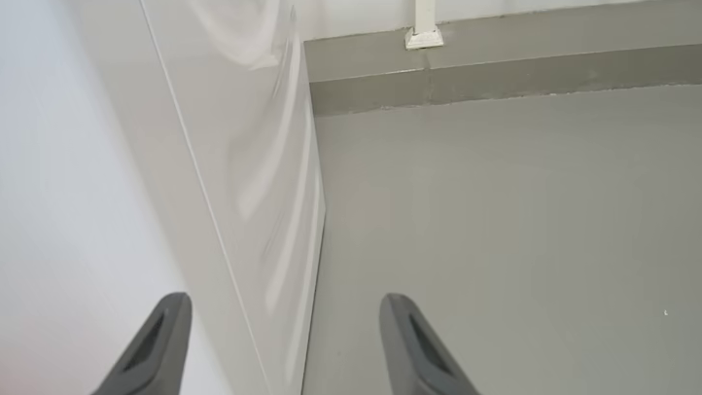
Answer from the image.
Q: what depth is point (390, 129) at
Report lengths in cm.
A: Estimated at 99.3 centimetres.
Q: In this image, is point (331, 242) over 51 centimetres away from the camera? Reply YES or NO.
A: YES.
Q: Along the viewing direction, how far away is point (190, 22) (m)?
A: Roughly 0.245 metres.
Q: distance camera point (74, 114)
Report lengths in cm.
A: Roughly 16.6 centimetres.
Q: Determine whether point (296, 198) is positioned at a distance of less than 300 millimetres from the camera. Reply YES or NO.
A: NO.
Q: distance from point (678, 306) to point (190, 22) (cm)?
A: Around 58.6 centimetres, point to point.
